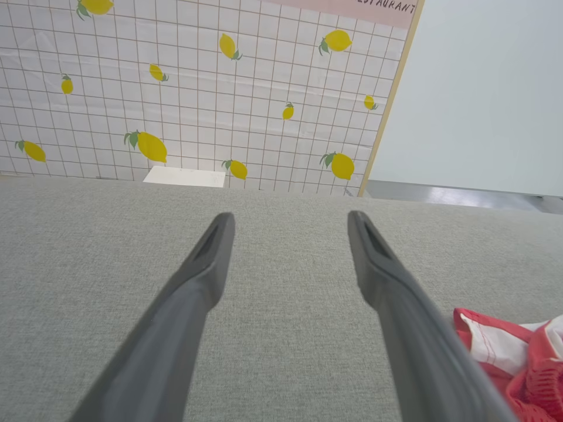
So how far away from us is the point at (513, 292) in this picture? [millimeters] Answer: Depth: 285 millimeters.
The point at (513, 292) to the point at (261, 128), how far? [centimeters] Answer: About 69.9 centimeters, straight-line.
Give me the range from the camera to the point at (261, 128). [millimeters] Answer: The camera is 830 millimeters from the point at (261, 128).
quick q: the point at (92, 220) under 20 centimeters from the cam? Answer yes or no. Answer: no
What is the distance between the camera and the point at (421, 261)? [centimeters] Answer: About 30.5 centimeters.
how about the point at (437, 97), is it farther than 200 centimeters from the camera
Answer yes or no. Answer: no
